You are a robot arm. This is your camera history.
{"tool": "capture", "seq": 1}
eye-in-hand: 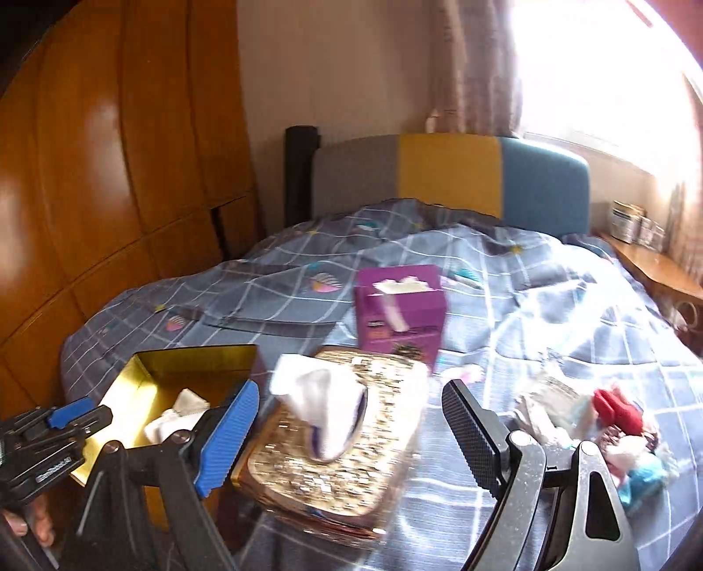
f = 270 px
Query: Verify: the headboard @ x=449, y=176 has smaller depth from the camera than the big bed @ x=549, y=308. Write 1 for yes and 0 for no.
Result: 0
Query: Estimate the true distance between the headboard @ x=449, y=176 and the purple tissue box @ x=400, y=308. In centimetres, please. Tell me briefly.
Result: Approximately 79 cm.
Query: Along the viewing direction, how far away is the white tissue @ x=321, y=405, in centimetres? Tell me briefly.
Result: Looks like 17 cm.
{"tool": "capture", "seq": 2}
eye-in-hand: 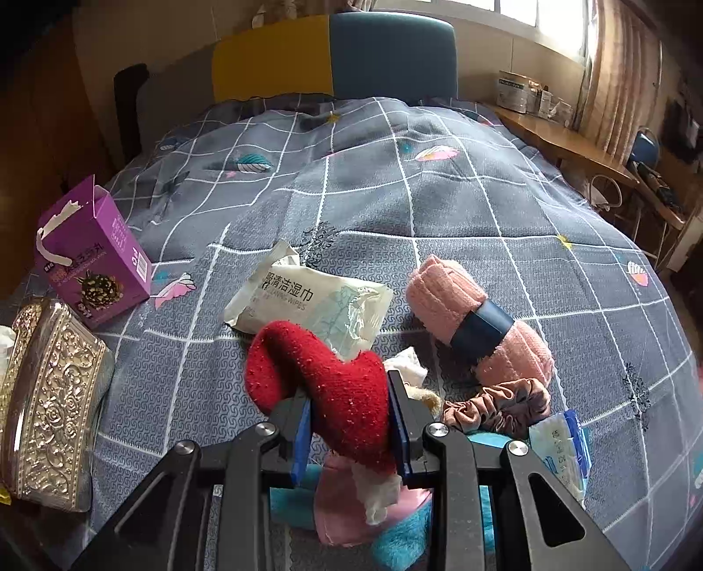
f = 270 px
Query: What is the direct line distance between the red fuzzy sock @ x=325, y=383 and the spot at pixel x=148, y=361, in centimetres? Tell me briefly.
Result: About 20 cm.
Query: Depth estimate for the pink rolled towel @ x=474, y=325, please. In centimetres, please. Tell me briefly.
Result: Estimated at 17 cm.
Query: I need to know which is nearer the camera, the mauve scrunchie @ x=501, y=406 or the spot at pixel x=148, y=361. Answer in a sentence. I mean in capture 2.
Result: That's the mauve scrunchie @ x=501, y=406.
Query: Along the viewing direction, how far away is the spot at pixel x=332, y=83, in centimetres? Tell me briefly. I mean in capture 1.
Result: Roughly 98 cm from the viewpoint.
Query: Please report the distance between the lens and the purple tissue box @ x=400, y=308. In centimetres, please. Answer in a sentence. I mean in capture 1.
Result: That's 28 cm.
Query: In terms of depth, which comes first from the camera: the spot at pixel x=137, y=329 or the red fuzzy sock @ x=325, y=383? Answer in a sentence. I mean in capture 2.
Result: The red fuzzy sock @ x=325, y=383 is the nearer one.
